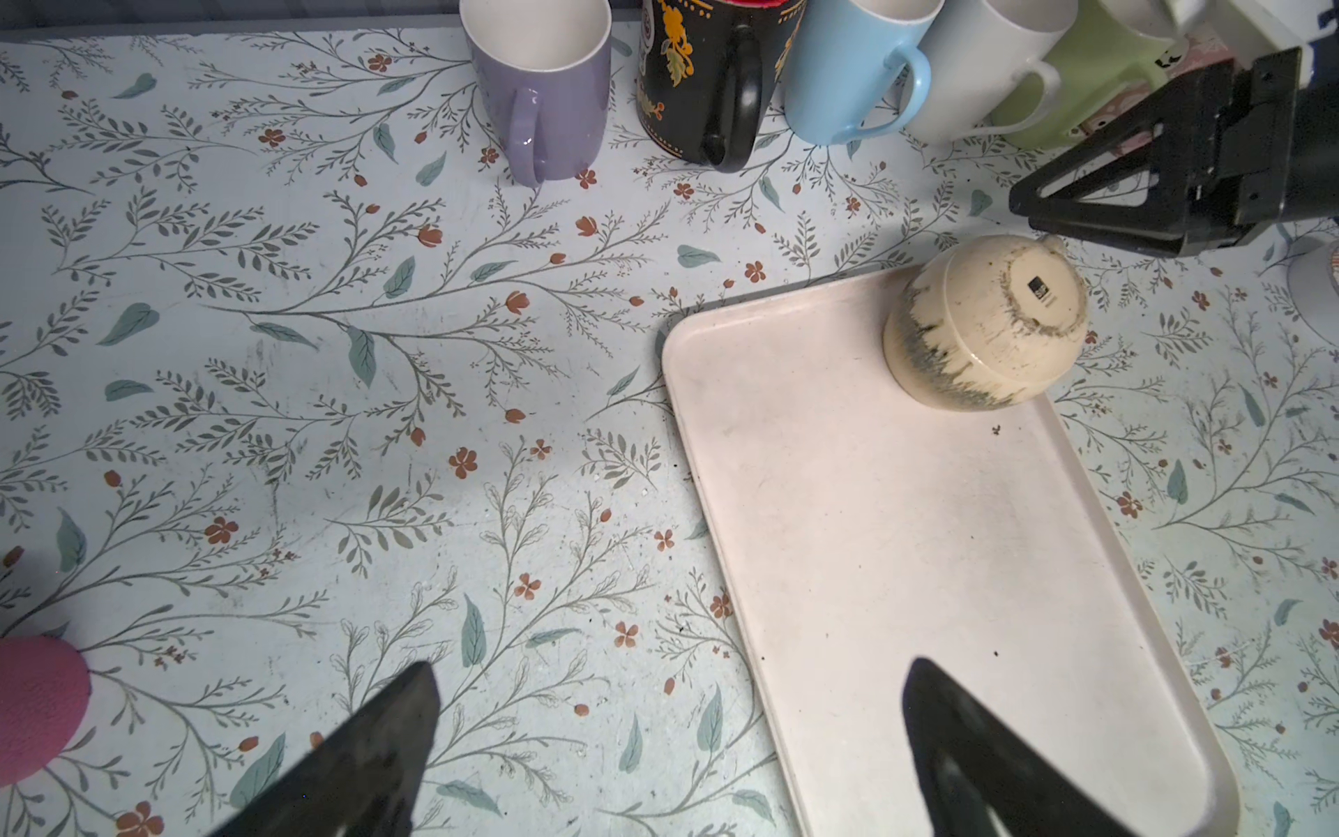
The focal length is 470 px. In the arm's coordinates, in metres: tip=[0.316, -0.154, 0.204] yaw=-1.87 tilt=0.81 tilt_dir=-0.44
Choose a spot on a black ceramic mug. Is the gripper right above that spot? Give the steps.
Black ceramic mug: at (713, 44)
Spot straight below the gripper: (624, 623)
Error right in the picture: about 0.043 m
Error up in the picture: about 0.309 m
Picture right, in the arm's axes = (cos(yaw), sin(yaw)) = (cos(-1.87), sin(-1.87)) = (-0.295, -0.956)
Picture up, in the arm's axes = (-sin(yaw), cos(yaw)) = (0.956, -0.295)
Move = error right * picture right + error up * picture up = 0.043 * (-0.295, -0.956) + 0.309 * (0.956, -0.295) = (0.283, -0.132) m
New position = tip + move = (0.316, -0.154) + (0.283, -0.132) = (0.599, -0.286) m
Length of the move = sqrt(0.283^2 + (-0.132)^2) = 0.312 m
Lined up (within 0.02 m)? 0.312 >= 0.02, so no
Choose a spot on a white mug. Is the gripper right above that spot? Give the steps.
White mug: at (987, 42)
Spot straight below the gripper: (624, 623)
Error right in the picture: about 0.234 m
Error up in the picture: about 0.346 m
Picture right, in the arm's axes = (cos(yaw), sin(yaw)) = (cos(-1.87), sin(-1.87)) = (-0.295, -0.956)
Picture up, in the arm's axes = (-sin(yaw), cos(yaw)) = (0.956, -0.295)
Move = error right * picture right + error up * picture up = 0.234 * (-0.295, -0.956) + 0.346 * (0.956, -0.295) = (0.262, -0.326) m
New position = tip + move = (0.316, -0.154) + (0.262, -0.326) = (0.578, -0.480) m
Length of the move = sqrt(0.262^2 + (-0.326)^2) = 0.418 m
Lined up (within 0.02 m)? 0.418 >= 0.02, so no
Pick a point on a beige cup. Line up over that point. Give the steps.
Beige cup: at (987, 321)
Spot straight below the gripper: (624, 623)
Error right in the picture: about 0.199 m
Error up in the picture: about 0.150 m
Picture right, in the arm's axes = (cos(yaw), sin(yaw)) = (cos(-1.87), sin(-1.87)) = (-0.295, -0.956)
Picture up, in the arm's axes = (-sin(yaw), cos(yaw)) = (0.956, -0.295)
Move = error right * picture right + error up * picture up = 0.199 * (-0.295, -0.956) + 0.150 * (0.956, -0.295) = (0.085, -0.234) m
New position = tip + move = (0.316, -0.154) + (0.085, -0.234) = (0.401, -0.388) m
Length of the move = sqrt(0.085^2 + (-0.234)^2) = 0.249 m
Already lined up (within 0.02 m)? 0.249 >= 0.02, so no
